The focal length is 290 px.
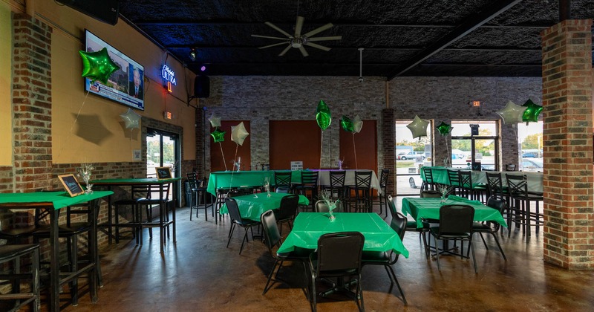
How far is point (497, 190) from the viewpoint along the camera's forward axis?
611 centimetres

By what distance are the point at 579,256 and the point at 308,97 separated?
757 cm

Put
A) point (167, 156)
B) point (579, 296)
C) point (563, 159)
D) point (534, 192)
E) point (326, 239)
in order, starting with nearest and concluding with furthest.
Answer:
point (326, 239), point (579, 296), point (563, 159), point (534, 192), point (167, 156)

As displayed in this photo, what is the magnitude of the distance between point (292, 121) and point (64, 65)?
652 cm

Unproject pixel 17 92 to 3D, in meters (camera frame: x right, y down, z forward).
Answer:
(-3.07, -0.70, 3.17)

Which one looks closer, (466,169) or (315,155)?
(466,169)

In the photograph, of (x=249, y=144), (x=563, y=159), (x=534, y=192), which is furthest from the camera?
(x=249, y=144)

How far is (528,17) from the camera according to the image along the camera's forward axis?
222 inches

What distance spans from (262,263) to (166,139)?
503 cm

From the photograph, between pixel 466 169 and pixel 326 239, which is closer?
pixel 326 239

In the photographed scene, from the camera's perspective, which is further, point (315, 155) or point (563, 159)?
point (315, 155)

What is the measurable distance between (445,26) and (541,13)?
5.37ft

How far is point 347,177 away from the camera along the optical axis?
23.5ft

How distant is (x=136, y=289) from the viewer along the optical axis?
3186mm

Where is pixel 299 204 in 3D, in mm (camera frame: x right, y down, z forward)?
(46, 866, 5129)

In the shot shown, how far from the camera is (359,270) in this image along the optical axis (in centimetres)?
258

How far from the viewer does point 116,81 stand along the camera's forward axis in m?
4.96

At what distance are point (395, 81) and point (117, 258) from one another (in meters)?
9.19

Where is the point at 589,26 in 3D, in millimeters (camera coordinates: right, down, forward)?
(3650, -1619, 3600)

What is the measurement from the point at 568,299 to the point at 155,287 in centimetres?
430

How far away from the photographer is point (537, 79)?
990cm

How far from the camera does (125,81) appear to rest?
5.26 metres

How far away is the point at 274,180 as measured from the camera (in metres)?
7.26
